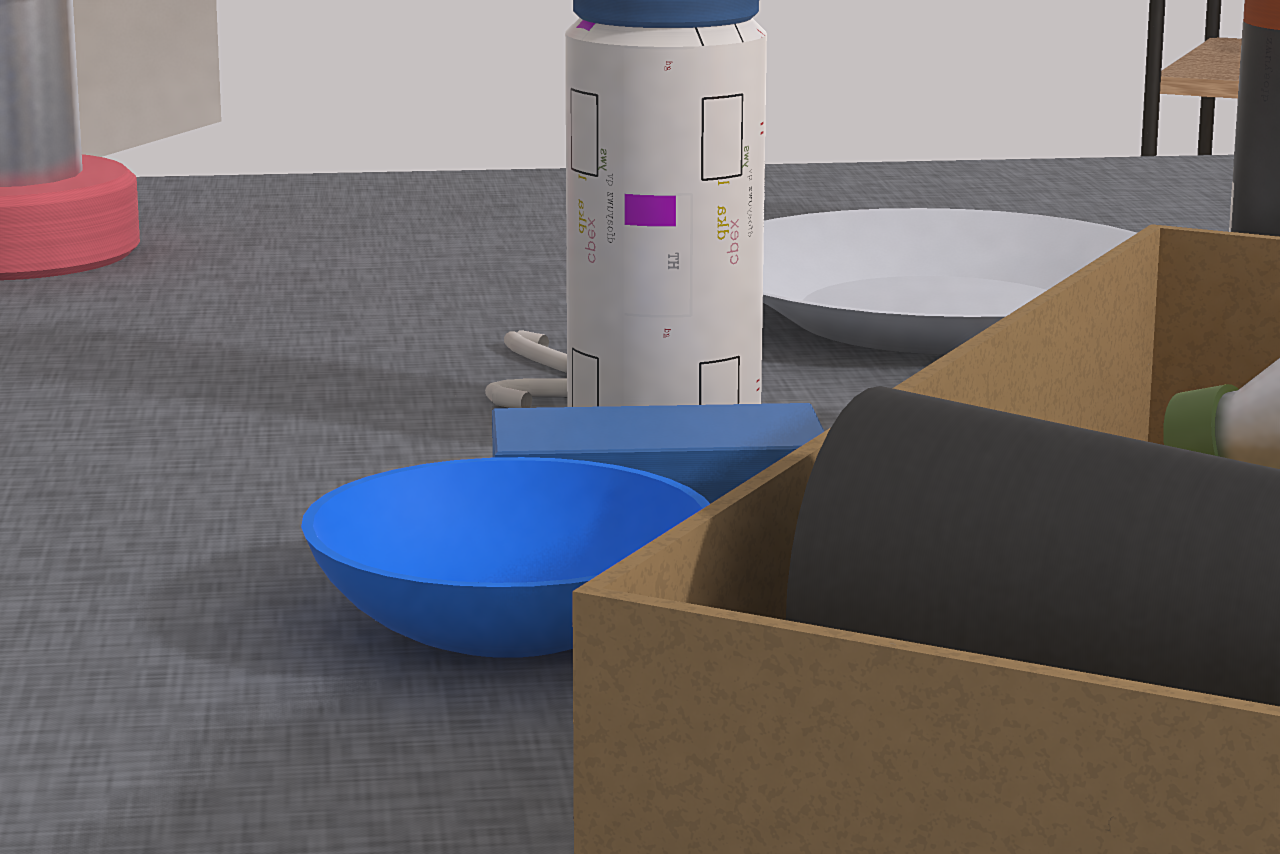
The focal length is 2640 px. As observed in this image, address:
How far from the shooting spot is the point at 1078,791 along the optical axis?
0.459 m

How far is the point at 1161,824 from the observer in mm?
453

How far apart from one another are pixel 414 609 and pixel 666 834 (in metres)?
0.161

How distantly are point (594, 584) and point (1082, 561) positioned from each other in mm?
93

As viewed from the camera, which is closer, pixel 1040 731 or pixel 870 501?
pixel 1040 731

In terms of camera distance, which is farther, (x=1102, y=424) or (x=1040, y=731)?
(x=1102, y=424)

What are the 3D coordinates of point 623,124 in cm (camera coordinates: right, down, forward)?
(-0.5, -9.2, 80.2)

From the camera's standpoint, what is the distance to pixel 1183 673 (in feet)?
1.628

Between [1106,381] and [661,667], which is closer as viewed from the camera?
[661,667]

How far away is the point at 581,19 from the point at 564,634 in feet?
0.795

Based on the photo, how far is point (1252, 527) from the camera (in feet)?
1.634

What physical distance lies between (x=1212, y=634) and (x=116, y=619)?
320mm

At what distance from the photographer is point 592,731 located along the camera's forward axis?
0.502 metres

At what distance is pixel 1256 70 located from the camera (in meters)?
1.029

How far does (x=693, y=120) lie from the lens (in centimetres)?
80.0

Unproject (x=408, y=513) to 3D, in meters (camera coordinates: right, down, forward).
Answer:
(-0.064, 0.024, 0.723)

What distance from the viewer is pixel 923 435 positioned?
1.738 ft

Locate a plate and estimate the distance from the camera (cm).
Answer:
(919, 271), 107.5 cm
